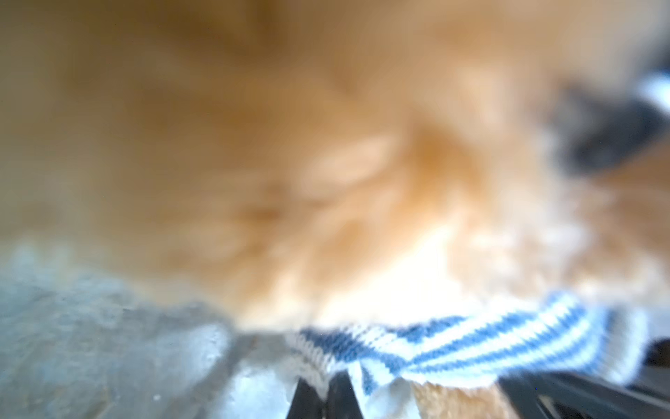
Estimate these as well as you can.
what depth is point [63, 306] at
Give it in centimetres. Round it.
7 cm.
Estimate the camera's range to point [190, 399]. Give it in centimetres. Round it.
9 cm.
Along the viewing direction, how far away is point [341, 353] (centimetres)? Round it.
9 cm.
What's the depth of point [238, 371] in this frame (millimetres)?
104 mm.
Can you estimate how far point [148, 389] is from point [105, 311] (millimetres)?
30 mm.
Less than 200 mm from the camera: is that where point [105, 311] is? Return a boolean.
True
